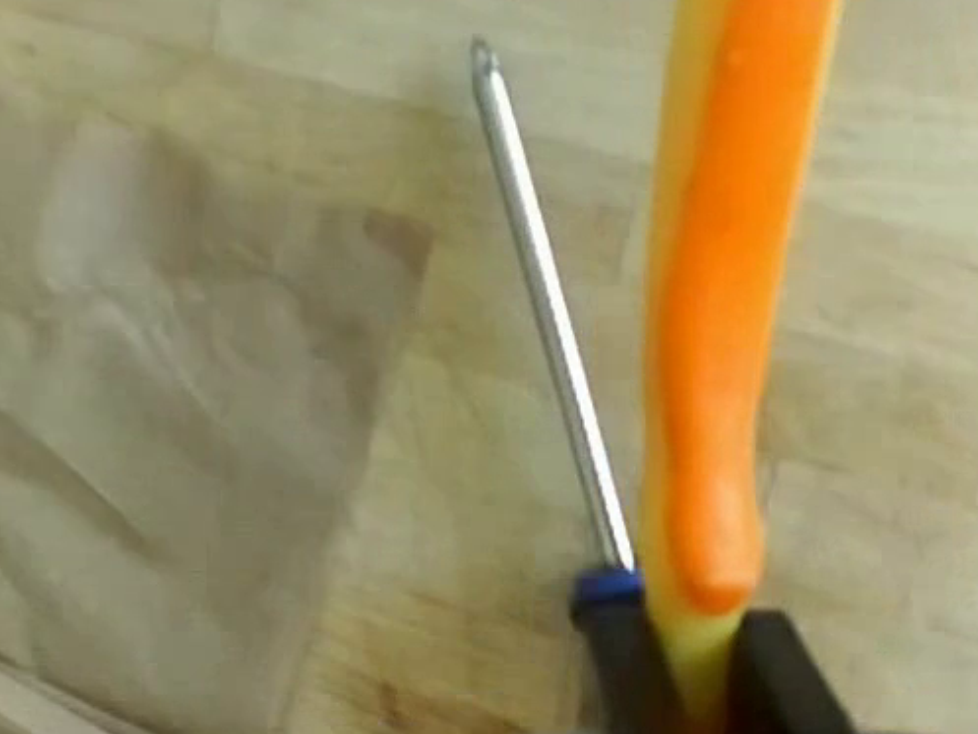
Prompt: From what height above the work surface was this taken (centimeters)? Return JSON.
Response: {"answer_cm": 28.1}

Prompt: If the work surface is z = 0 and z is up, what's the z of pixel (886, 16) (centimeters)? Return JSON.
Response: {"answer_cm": 0.0}

